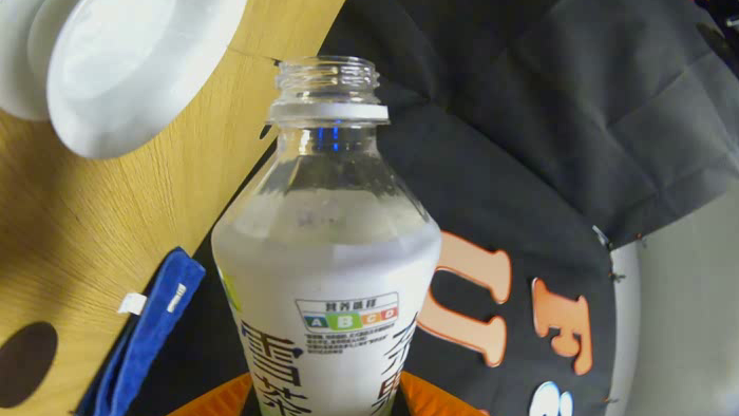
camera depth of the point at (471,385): 19.5 inches
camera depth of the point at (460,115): 28.1 inches
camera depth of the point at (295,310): 2.6 inches
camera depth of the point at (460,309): 22.6 inches
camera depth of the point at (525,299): 25.8 inches
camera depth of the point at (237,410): 3.5 inches
